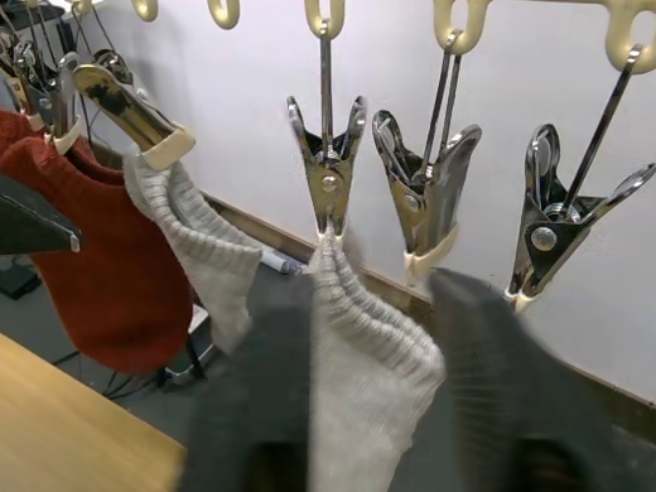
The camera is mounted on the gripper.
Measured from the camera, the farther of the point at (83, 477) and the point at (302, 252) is the point at (302, 252).
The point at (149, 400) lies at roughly 1020 millimetres from the camera.
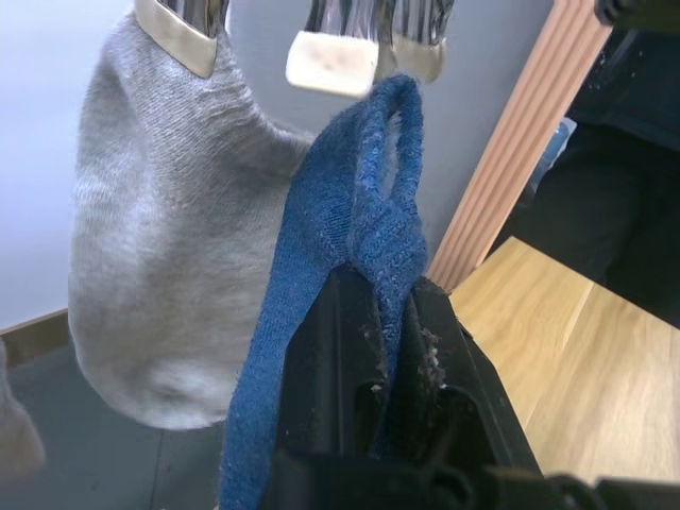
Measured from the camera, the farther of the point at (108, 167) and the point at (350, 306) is the point at (108, 167).
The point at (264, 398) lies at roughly 89 millimetres from the camera.
